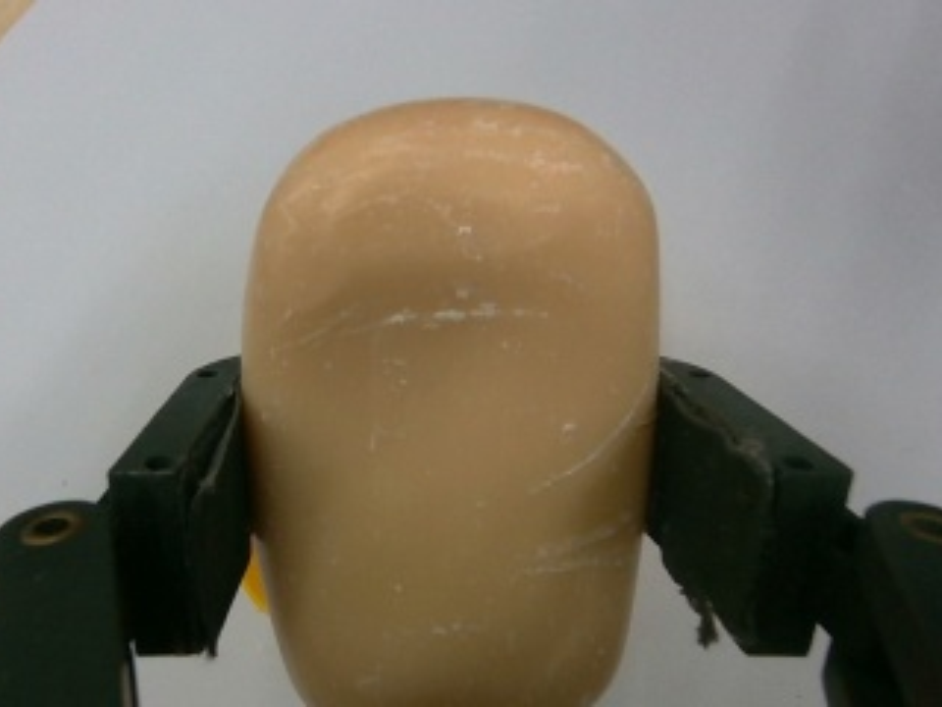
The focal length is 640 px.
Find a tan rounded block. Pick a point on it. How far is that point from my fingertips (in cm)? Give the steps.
Where the fingertips would meet: at (449, 396), depth ≈ 11.4 cm
Tan rounded block: at (451, 316), depth ≈ 7.5 cm
Forward = object depth - fingertip depth = 7.5 - 11.4 = -3.9 cm
Right of the fingertips ≈ -0.3 cm
Down from the fingertips ≈ -1.2 cm
Distance = sqrt(forward^2 + right^2 + down^2) = sqrt((-3.9)^2 + (-0.3)^2 + (-1.2)^2) = 4.1 cm
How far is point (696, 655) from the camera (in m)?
0.17
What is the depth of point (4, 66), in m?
0.28
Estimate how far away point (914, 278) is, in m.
0.20
